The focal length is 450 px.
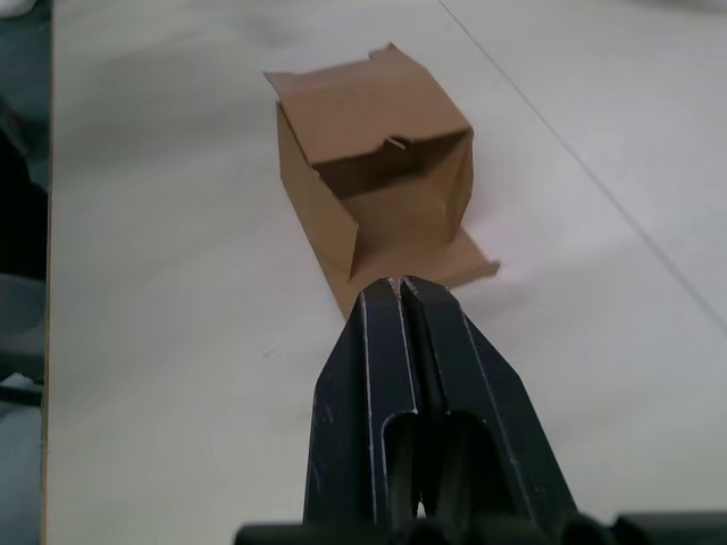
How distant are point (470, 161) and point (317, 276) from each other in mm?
117

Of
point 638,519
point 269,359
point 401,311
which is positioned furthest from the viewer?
point 269,359

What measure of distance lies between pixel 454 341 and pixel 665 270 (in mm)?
300

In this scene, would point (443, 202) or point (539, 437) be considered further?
point (443, 202)

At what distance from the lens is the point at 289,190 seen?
0.304 metres

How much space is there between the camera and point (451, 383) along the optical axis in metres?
0.062

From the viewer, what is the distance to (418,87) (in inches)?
11.22

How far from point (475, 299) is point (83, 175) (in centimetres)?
28.7

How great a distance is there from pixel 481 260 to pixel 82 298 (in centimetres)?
24.3

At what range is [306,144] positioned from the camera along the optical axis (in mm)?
247

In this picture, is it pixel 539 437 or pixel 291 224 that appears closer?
pixel 539 437

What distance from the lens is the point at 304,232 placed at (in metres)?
0.295

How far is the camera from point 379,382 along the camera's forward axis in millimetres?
63

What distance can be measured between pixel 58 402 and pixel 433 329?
0.239 meters

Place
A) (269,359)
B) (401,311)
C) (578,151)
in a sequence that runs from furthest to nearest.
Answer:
(578,151)
(269,359)
(401,311)

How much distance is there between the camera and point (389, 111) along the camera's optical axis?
270 mm

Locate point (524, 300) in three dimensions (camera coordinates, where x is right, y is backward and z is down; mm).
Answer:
(100, -280, 19)

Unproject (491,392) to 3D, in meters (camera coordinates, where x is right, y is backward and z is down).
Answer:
(0.018, -0.063, 0.017)

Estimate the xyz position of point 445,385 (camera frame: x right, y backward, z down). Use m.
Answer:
(0.011, -0.062, 0.016)

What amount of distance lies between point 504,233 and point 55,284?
0.957 feet

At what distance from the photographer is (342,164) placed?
249 mm

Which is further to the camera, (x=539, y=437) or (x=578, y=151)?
(x=578, y=151)

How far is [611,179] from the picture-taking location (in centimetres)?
34.9
